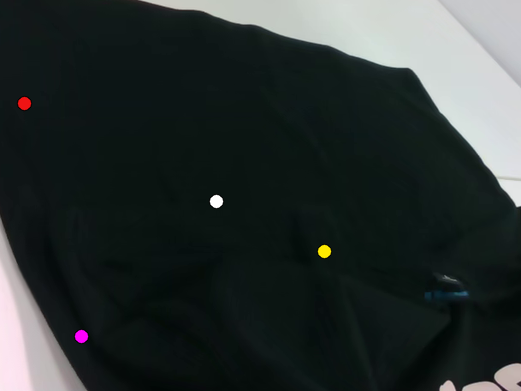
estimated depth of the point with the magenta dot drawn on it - 23.4 cm
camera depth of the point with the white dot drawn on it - 33.5 cm
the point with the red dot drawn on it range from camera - 30.9 cm
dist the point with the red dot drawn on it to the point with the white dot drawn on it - 12.8 cm
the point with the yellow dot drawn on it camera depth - 35.4 cm
